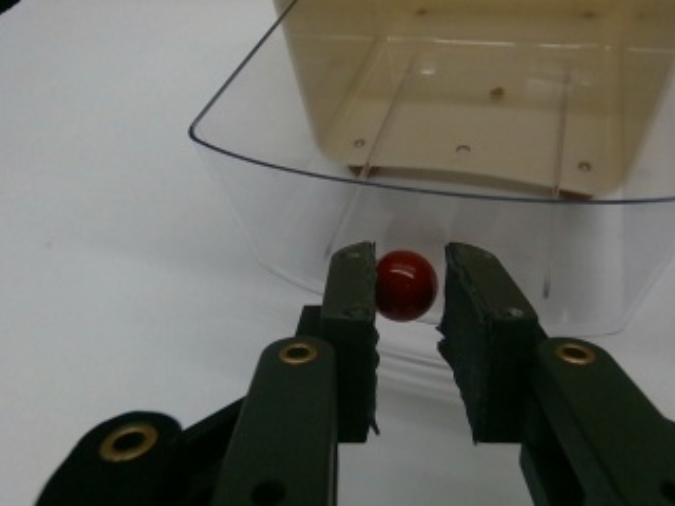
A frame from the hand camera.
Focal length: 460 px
In terms of distance from the camera, by what margin does the spot at x=399, y=57 exceed the spot near x=408, y=285, in centimeters?
About 16.8 centimeters further away.

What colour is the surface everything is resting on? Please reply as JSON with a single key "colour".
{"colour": "white"}

Estimate the camera's range to the spot at x=319, y=165. Give it in centimeters.
The spot at x=319, y=165 sits about 22.5 centimeters away.

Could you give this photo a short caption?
Gripper with a small shiny ball

What's nearer the camera in this picture, the spot at x=538, y=469 or the spot at x=165, y=220?
That's the spot at x=538, y=469.

If I'm looking through this camera, how far away is the spot at x=503, y=148, in centimeters?
20.6 centimeters, roughly.

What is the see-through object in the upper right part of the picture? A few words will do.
A clear plastic container

